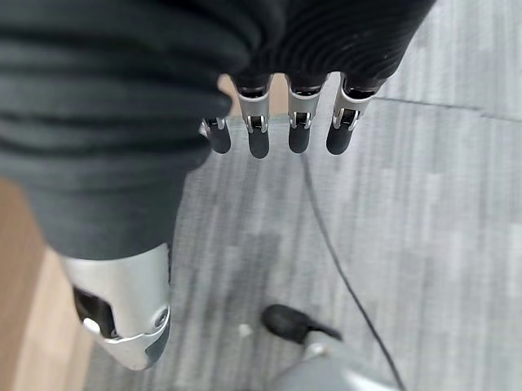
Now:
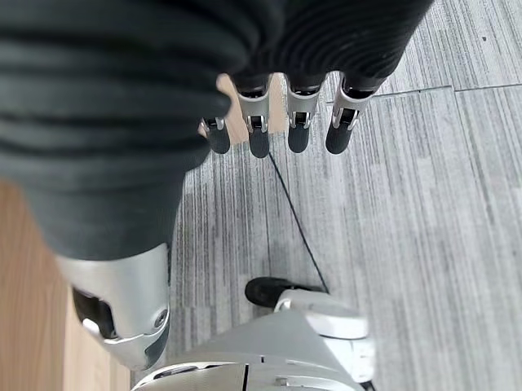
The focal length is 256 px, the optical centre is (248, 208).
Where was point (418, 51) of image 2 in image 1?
[457, 66]
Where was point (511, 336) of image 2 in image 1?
[470, 358]
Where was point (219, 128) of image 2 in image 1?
on the gripper
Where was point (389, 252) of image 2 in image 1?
[377, 256]
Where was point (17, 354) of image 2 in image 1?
out of view
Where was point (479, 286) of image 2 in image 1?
[453, 306]
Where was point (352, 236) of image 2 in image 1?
[346, 233]
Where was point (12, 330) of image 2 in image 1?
out of view
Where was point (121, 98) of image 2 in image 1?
on the gripper
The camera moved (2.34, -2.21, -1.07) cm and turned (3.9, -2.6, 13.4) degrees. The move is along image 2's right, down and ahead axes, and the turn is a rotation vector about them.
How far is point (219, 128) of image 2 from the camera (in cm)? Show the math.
Same point in image 1: it moves with the camera, so can't triangulate
Depth ~ 15.1 cm
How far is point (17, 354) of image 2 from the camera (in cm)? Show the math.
Same point in image 1: out of view, so can't triangulate
Depth ~ 50.2 cm
